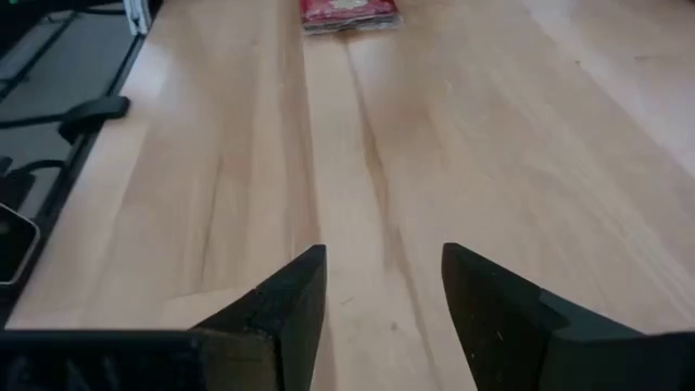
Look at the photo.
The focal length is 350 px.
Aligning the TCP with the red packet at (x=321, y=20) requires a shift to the left.
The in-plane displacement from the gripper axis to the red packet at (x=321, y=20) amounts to 0.041 metres left and 0.100 metres up.
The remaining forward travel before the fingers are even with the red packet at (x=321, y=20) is 0.311 metres.
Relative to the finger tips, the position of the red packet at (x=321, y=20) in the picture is higher.
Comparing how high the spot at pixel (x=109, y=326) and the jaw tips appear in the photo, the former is lower.
